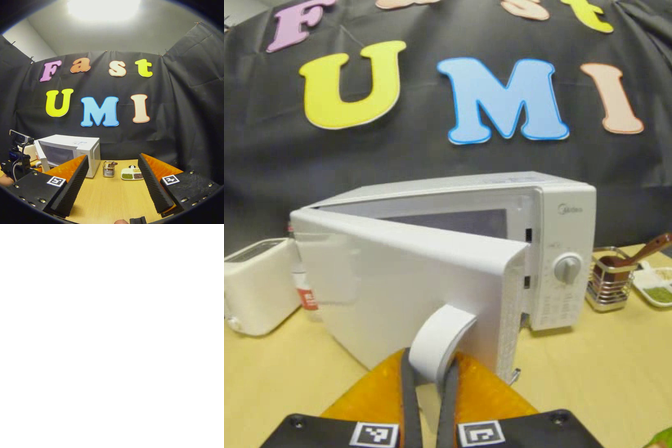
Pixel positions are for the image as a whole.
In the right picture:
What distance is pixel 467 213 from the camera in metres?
0.34

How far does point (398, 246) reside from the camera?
6.02 inches

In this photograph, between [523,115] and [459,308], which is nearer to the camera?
[459,308]

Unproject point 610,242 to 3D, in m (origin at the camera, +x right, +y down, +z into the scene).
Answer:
(0.539, 0.062, 0.745)

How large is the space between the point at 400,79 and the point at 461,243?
720mm

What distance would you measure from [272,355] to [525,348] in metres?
0.45

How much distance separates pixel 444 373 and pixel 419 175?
660mm

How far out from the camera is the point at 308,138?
650 millimetres

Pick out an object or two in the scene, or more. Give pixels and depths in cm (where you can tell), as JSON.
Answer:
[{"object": "white microwave", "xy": [561, 217], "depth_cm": 32.5}, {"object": "white toaster", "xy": [253, 285], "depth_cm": 39.3}, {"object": "brown spoon", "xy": [608, 281], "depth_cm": 41.4}, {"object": "wooden table", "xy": [639, 376]}]

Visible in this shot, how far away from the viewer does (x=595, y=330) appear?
379mm

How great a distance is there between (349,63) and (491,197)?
696 mm

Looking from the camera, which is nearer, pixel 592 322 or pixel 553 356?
pixel 553 356

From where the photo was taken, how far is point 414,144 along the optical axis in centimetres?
69.1

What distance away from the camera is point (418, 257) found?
0.471 feet

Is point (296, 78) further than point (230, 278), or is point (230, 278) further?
point (296, 78)

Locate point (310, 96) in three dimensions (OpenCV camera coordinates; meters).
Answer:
(-0.403, -0.449, 0.625)

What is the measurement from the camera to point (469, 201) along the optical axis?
13.26 inches

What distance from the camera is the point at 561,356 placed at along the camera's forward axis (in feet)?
1.08
